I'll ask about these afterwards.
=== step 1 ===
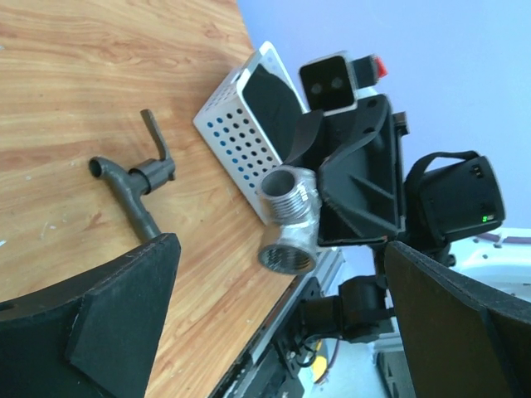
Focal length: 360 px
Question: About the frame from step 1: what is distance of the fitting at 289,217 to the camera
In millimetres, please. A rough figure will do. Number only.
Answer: 144

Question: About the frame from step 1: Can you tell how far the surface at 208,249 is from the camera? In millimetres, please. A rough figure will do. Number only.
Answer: 427

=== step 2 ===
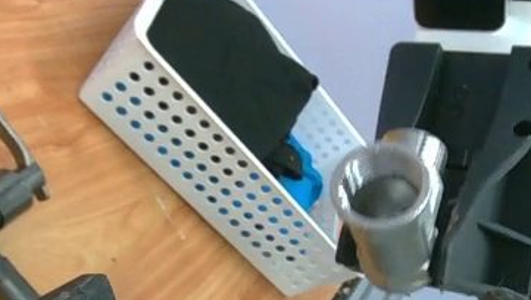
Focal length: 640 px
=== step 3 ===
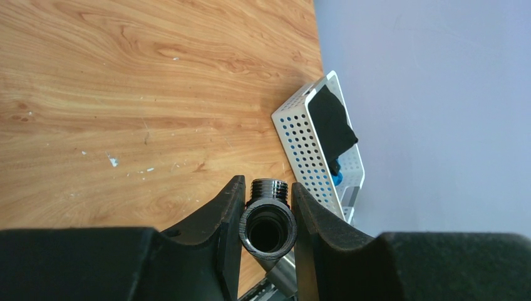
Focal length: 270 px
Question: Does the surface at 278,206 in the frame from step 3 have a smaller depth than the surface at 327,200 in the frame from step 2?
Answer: yes

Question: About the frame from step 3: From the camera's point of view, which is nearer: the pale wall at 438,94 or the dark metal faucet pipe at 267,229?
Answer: dark metal faucet pipe

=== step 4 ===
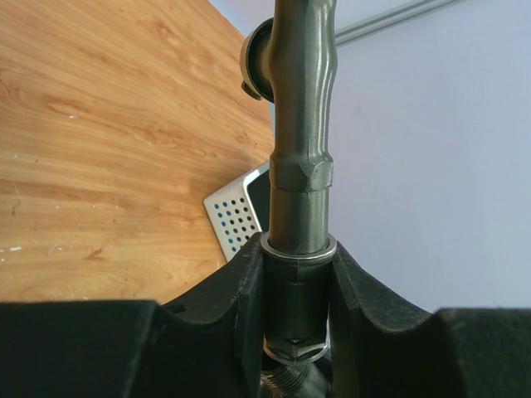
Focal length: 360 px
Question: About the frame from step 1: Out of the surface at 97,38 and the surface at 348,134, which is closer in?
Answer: surface at 348,134

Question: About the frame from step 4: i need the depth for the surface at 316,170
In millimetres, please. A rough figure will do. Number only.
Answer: 104

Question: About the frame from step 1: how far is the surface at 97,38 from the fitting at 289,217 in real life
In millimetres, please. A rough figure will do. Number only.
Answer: 338

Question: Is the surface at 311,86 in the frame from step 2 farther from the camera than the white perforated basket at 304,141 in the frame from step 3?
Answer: yes

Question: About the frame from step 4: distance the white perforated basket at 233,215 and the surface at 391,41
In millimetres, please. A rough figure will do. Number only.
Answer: 620

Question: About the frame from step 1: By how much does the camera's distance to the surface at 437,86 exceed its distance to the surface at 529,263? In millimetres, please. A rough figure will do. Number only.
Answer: 339

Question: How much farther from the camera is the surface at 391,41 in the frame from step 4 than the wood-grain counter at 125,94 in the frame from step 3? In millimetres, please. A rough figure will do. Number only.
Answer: 554

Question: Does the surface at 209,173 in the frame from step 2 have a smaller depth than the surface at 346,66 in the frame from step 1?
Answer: no

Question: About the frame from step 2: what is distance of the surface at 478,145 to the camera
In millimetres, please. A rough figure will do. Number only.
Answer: 257

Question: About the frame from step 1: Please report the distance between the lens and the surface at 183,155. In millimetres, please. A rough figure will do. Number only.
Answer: 438

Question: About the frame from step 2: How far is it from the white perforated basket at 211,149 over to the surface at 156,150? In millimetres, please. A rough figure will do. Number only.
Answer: 46

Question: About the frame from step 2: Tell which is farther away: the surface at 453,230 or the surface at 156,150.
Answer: surface at 156,150

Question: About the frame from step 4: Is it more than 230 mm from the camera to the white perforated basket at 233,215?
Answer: yes

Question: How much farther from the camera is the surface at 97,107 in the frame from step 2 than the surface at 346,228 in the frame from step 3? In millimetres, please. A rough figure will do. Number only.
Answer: 416

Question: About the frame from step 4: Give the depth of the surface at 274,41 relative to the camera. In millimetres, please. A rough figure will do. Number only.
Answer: 99

